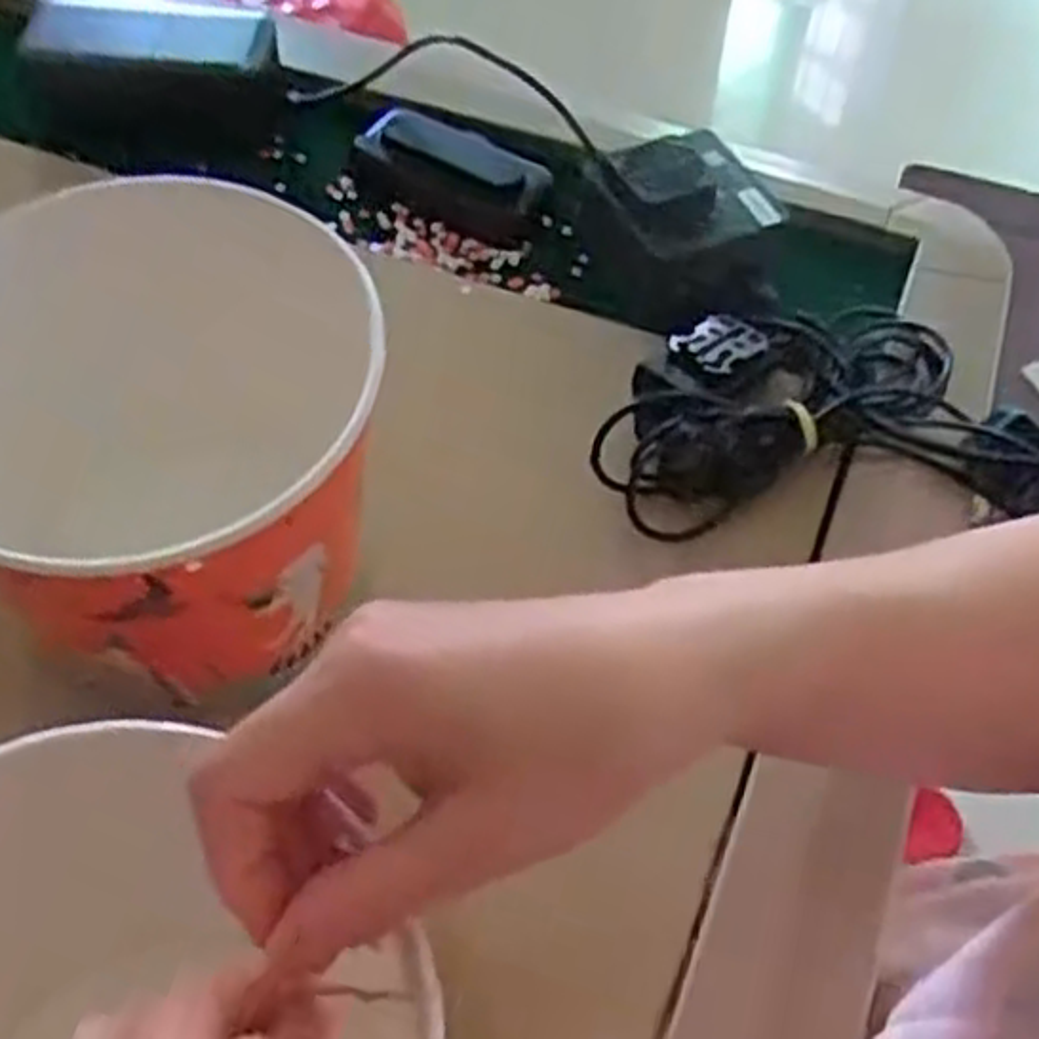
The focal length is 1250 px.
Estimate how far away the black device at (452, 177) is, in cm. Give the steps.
Opposite edges: (357, 136), (539, 220)
Physical size ≈ 10.3 cm
Size in pixels = √((539 − 357)² + (220 − 136)²) = 200 px
Depth = focal length × physical size ÷ size in pixels = 1250 × 10.3 ÷ 200 = 64.4 cm
